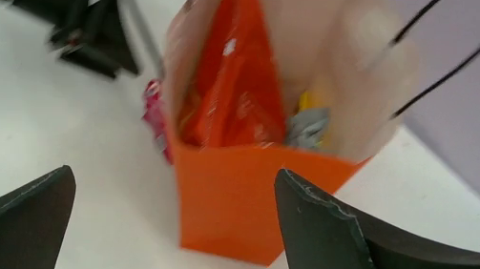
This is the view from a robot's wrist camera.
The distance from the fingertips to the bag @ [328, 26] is 27.7 centimeters.
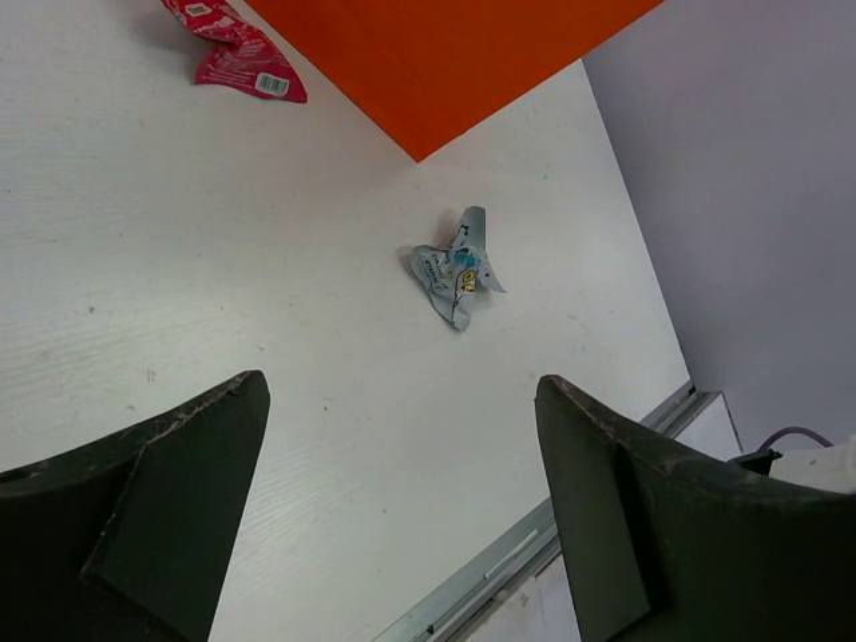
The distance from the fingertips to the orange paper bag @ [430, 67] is 30.5 centimeters.
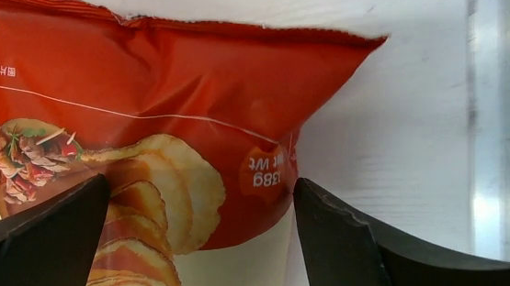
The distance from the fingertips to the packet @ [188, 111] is 3.5 centimeters.
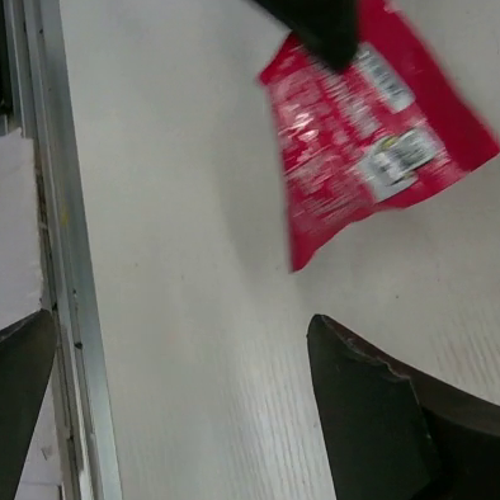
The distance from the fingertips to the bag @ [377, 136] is 10.8 centimeters.
